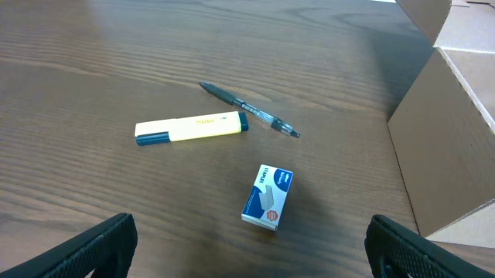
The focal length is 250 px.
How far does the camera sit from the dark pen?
27.9 cm
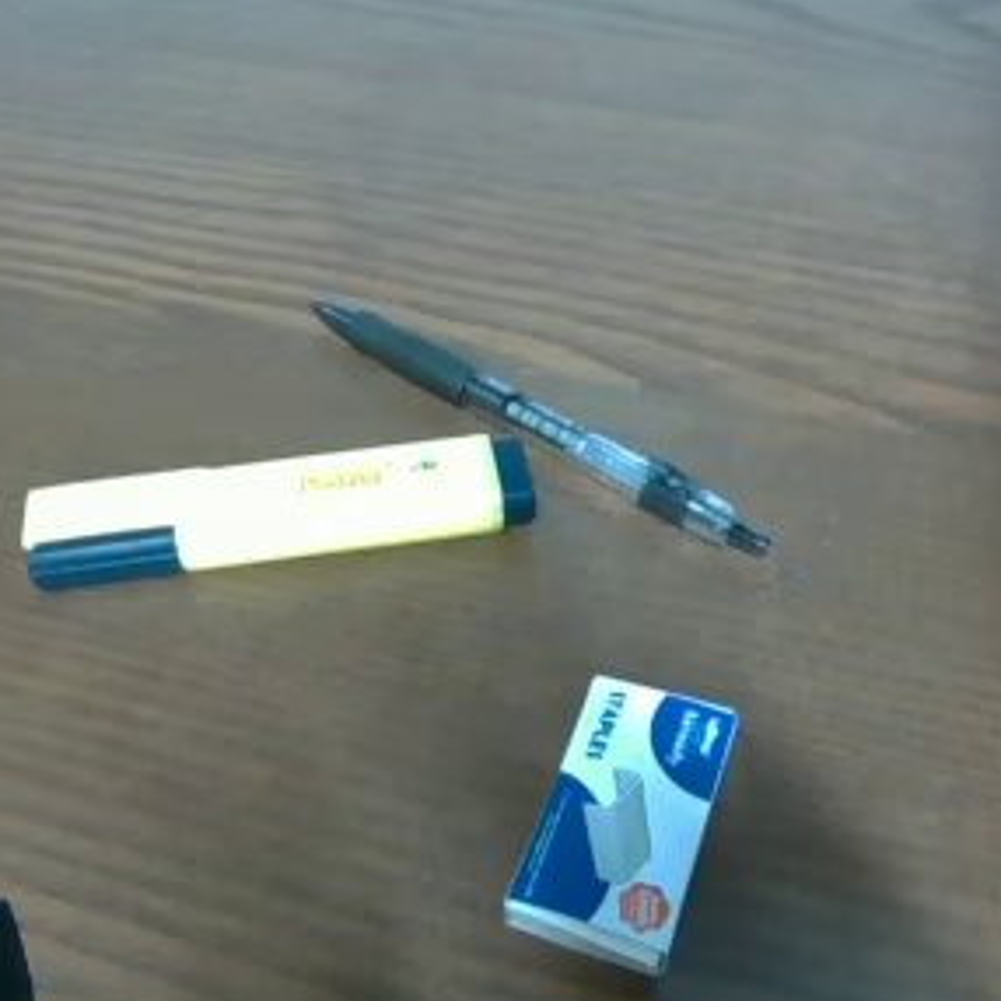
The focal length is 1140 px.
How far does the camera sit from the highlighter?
26.6 cm
